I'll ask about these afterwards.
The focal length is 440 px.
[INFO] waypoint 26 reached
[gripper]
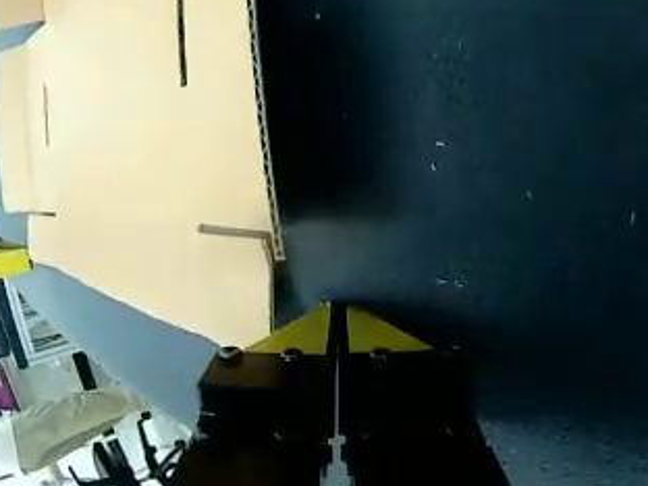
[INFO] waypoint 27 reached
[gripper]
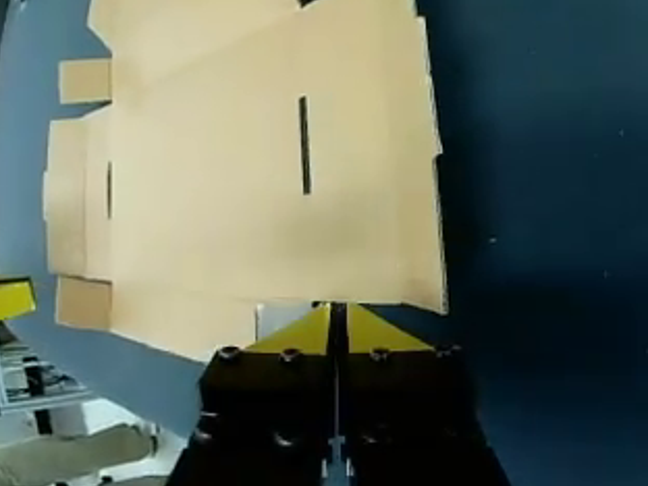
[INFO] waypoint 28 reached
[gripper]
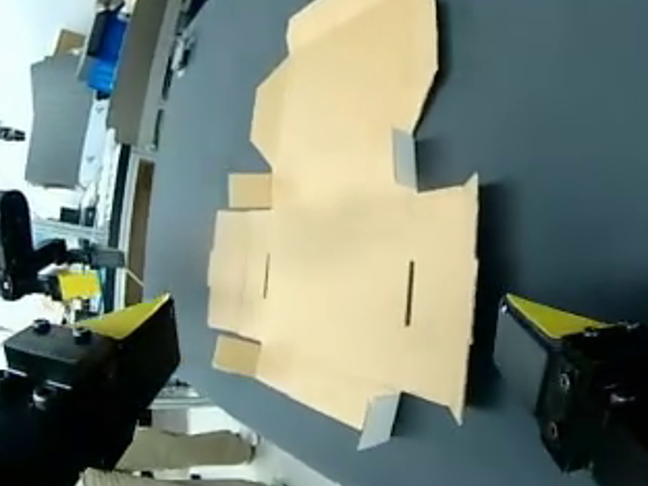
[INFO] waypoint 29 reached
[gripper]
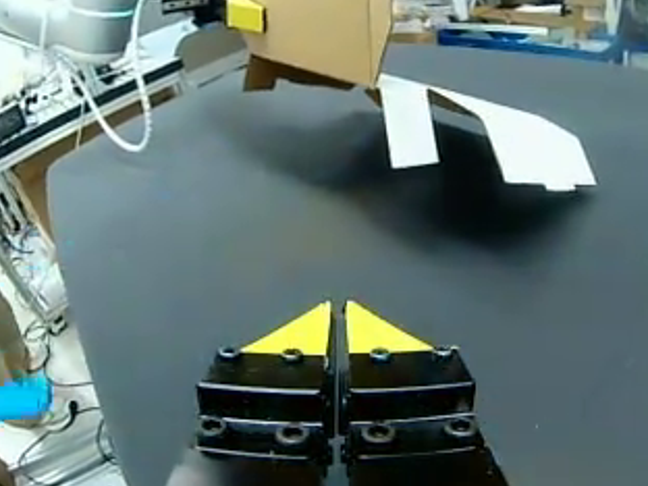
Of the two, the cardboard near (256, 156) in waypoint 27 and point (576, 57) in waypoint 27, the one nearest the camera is point (576, 57) in waypoint 27.
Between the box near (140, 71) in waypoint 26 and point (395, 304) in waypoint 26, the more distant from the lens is the box near (140, 71) in waypoint 26.
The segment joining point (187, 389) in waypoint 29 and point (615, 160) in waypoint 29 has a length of 15.1 in.
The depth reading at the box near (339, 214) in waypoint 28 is 14.3 in.
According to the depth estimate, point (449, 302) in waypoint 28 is 10.4 in from the camera.
